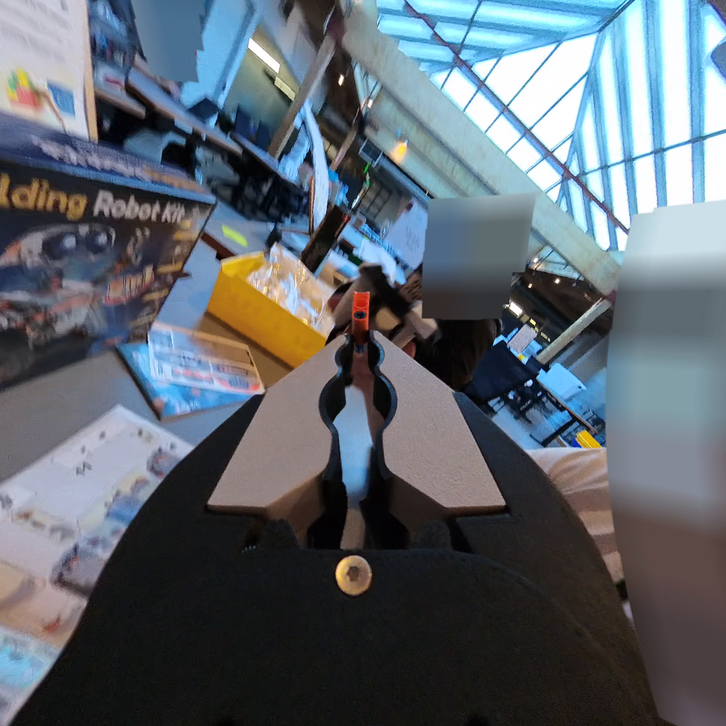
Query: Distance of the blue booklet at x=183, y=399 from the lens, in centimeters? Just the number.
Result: 39.8
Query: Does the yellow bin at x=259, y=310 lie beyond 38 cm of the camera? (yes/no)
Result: yes
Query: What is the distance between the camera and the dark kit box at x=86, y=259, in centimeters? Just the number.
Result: 25.8
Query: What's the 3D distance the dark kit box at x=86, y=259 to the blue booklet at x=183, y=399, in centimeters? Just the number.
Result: 19.5
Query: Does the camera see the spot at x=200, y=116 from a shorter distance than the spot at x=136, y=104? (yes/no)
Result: no
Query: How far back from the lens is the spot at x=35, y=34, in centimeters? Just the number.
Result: 27.1
